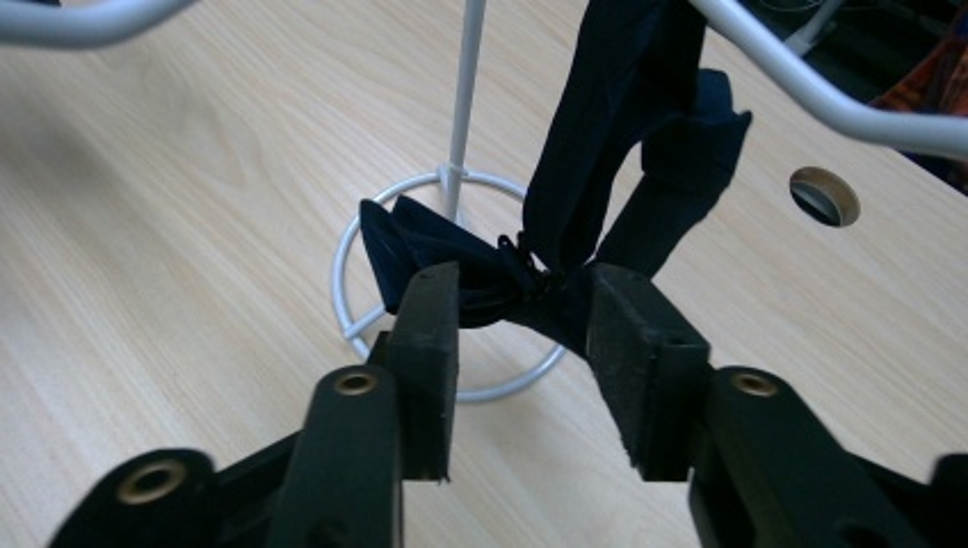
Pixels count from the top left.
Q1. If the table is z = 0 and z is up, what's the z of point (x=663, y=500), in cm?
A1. 0 centimetres

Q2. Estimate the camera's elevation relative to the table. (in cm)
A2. 25 centimetres

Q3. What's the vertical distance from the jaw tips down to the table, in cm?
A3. 15 centimetres

